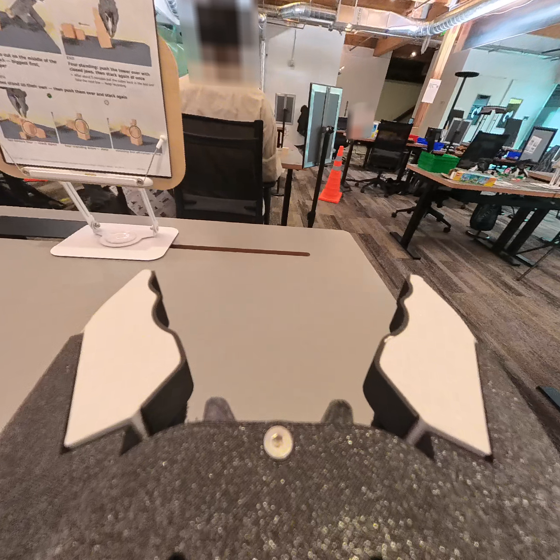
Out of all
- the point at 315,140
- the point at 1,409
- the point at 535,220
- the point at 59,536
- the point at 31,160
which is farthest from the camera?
the point at 535,220

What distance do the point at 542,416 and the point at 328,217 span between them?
2367mm

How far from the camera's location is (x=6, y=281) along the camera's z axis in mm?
412

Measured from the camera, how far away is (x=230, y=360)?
33.2 centimetres

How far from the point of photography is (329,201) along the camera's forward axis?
3.399m

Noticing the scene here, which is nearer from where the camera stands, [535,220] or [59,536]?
[59,536]

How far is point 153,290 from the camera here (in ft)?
0.344

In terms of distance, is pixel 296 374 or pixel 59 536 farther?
pixel 296 374

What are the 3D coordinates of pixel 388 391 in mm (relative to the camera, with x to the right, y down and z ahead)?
(30, 31, 65)

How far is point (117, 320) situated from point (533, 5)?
6835 millimetres

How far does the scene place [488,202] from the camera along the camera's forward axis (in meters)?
1.869

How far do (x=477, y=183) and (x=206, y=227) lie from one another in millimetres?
2131

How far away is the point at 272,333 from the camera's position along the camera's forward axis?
1.243 feet

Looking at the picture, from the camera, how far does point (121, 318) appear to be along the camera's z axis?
0.085 metres

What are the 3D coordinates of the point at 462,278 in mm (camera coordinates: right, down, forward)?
(1592, -11, 2050)

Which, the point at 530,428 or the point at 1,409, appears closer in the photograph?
the point at 530,428

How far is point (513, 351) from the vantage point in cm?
142.3

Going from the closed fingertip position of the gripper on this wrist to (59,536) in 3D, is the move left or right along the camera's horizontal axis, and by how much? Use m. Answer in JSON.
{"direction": "left", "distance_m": 0.035}

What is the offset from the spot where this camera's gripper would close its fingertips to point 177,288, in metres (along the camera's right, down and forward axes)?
(-0.193, 0.026, 0.300)

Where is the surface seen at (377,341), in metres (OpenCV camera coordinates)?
(0.160, 0.102, 0.387)

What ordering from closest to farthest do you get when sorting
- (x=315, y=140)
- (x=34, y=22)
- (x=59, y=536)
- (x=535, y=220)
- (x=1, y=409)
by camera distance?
(x=59, y=536), (x=1, y=409), (x=34, y=22), (x=315, y=140), (x=535, y=220)

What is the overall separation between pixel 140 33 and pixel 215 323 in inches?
18.31

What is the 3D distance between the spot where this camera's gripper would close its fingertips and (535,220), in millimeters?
3372

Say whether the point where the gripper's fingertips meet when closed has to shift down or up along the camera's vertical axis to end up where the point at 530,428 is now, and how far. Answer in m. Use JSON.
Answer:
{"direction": "down", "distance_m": 0.045}

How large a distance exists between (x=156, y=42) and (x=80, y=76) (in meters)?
0.134

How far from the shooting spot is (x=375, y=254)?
7.364ft

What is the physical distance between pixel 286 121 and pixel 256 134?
2.365m
